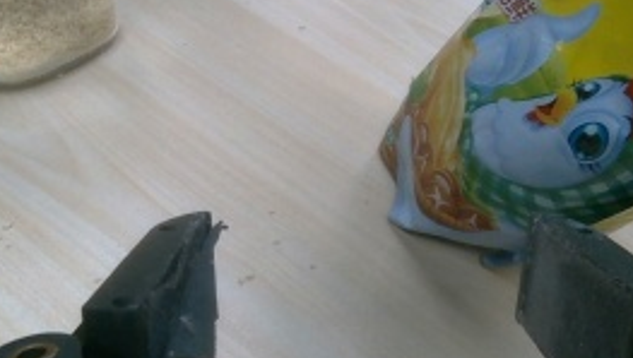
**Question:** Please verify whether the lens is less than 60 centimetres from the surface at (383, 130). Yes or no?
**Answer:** yes

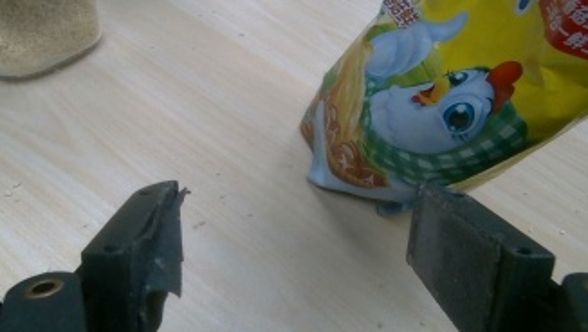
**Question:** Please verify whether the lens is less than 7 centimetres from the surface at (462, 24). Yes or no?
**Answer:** no

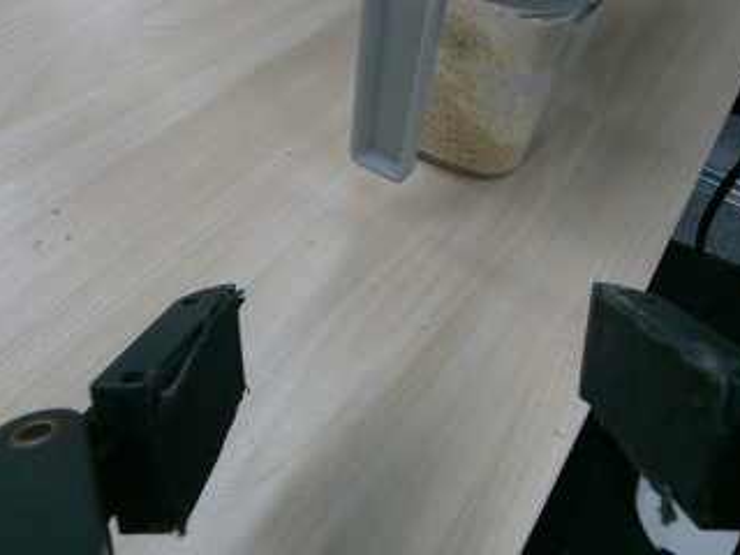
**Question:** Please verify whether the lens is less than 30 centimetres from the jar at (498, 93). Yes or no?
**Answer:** yes

